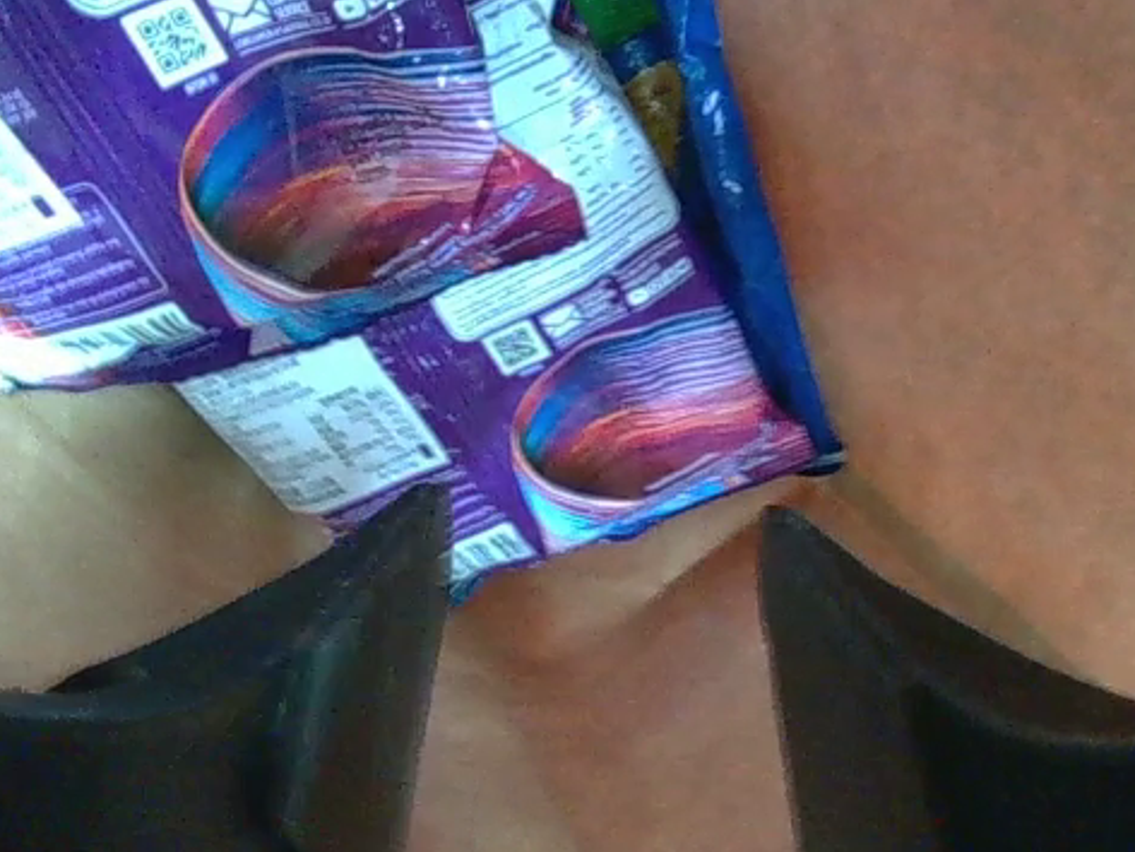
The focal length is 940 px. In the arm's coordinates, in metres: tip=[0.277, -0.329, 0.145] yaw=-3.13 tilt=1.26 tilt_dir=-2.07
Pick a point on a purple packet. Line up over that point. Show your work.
Purple packet: pixel (159, 104)
Going straight down, the gripper lands at: (138, 504)
Gap right in the image ≈ -0.041 m (measured parallel to the ground, though from here the point appears right of the landing spot)
Gap up in the image ≈ 0.068 m
Image right, in the arm's axes = (cos(yaw), sin(yaw)) = (cos(-3.13), sin(-3.13)) = (-1.000, -0.012)
Image up, in the arm's axes = (-sin(yaw), cos(yaw)) = (0.012, -1.000)
Move = gap right × image right + gap up × image up = -0.041 × (-1.000, -0.012) + 0.068 × (0.012, -1.000) = (0.042, -0.068) m
Target = tip + move = (0.277, -0.329) + (0.042, -0.068) = (0.319, -0.397) m
Distance to move = √(0.042² + (-0.068)²) = 0.080 m
Already lined up (within 0.02 m)? 0.080 ≥ 0.02, so no
